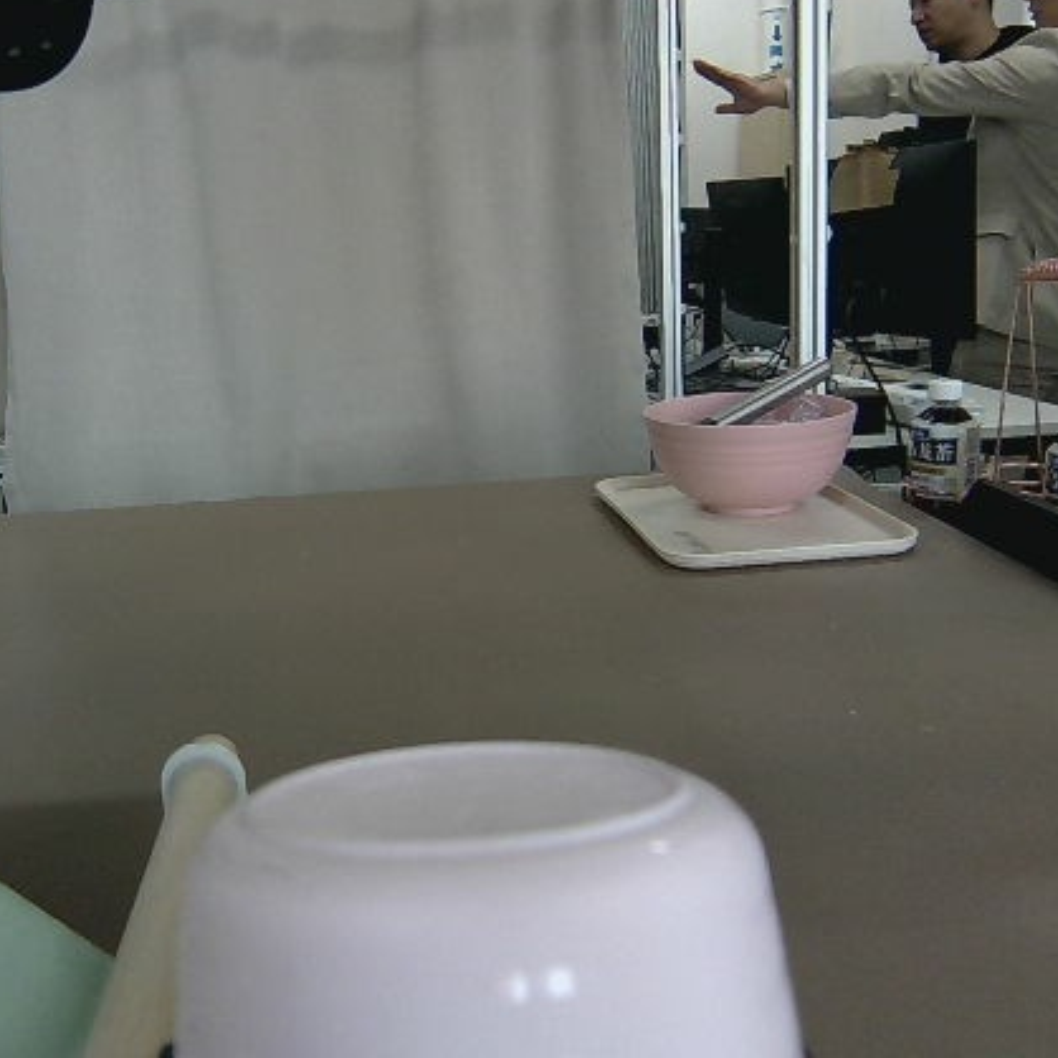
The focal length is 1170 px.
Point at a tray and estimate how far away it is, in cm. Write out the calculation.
Location: (836, 525)
Endpoints: (624, 517), (914, 538)
Apparent size = √((914 - 624)² + (538 - 517)²) = 291 px
Real size ≈ 25.5 cm
Depth = focal length × real size / apparent size = 1170 × 25.5 / 291 = 102.5 cm
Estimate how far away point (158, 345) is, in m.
1.90
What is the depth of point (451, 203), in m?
1.86
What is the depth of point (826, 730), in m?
0.67
